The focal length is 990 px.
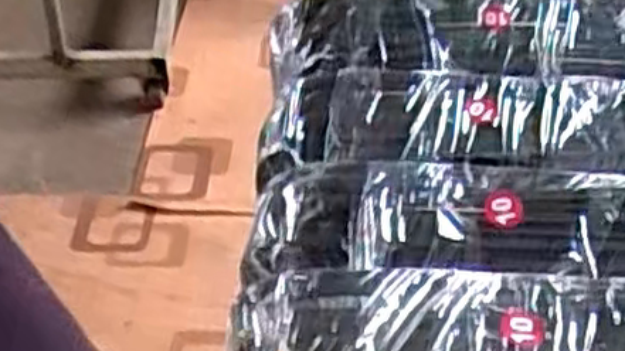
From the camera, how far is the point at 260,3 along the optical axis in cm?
258.9

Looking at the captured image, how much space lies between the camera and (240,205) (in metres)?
1.957

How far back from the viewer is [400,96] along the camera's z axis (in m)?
0.727

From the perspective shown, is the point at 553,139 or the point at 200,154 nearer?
the point at 553,139

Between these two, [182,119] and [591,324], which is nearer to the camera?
[591,324]

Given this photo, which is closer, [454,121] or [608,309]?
[608,309]

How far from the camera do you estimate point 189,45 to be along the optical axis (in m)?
2.431

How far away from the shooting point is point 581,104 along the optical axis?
0.711 meters

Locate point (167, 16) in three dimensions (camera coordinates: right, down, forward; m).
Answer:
(-0.298, -0.337, 2.184)

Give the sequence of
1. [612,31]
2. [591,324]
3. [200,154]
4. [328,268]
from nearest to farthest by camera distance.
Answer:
[591,324], [328,268], [612,31], [200,154]

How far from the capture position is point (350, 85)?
2.439 ft

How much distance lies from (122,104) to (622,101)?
1.583 m

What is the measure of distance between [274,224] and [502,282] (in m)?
0.169

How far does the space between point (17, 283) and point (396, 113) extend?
49.0 cm

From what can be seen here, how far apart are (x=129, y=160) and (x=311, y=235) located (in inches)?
61.06

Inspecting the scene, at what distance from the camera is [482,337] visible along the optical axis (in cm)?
54.4

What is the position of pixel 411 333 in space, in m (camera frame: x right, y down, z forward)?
(0.054, 0.087, 0.547)

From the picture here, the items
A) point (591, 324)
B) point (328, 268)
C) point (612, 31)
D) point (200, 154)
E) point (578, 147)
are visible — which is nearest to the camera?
point (591, 324)

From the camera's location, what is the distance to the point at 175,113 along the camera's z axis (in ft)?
7.319

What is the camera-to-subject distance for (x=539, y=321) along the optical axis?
1.801 ft

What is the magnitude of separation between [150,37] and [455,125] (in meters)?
1.547

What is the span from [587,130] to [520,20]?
0.139 metres

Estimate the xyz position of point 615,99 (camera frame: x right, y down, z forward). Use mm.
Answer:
(225, -57, 717)
